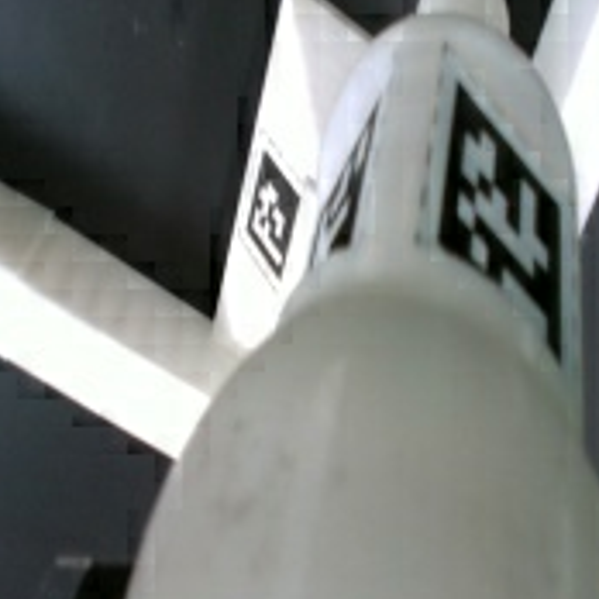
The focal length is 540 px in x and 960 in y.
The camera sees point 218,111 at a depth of 20.5 cm.
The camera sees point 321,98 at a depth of 18.3 cm.
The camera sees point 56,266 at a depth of 20.4 cm.
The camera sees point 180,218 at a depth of 21.7 cm.
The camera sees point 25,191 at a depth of 21.6 cm.
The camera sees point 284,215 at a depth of 19.0 cm.
